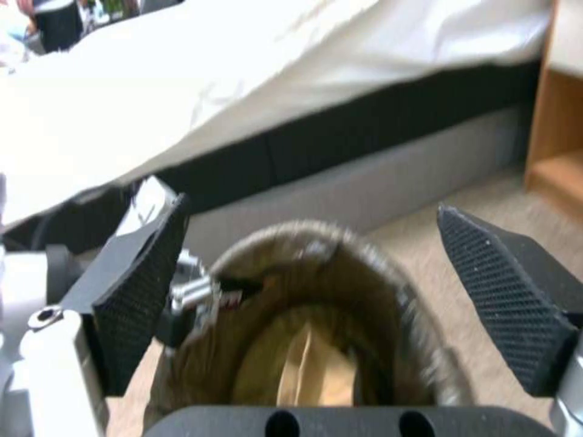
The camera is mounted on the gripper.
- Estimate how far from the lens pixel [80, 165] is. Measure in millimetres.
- 616 mm.
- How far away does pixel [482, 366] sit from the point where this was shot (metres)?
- 0.549 m.
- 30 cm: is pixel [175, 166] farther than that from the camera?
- Yes.
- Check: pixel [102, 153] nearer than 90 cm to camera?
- Yes.
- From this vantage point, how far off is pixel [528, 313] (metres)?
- 0.078 m.
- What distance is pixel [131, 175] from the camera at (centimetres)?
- 61.5 cm.
